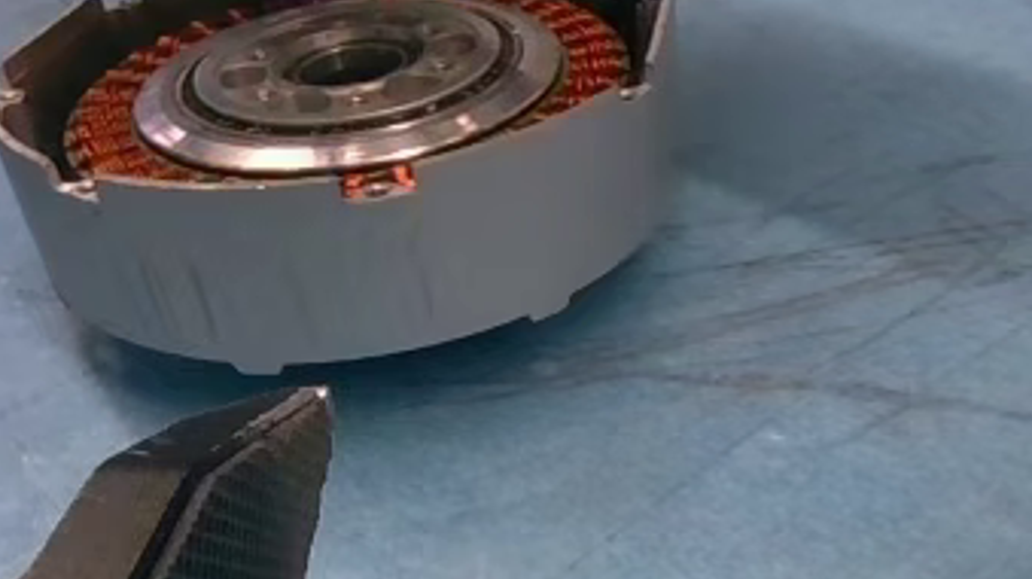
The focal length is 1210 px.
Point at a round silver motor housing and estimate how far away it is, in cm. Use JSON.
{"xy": [263, 275], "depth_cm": 14.0}
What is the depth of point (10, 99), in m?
0.162
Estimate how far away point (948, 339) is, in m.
0.156
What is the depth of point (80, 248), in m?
0.149
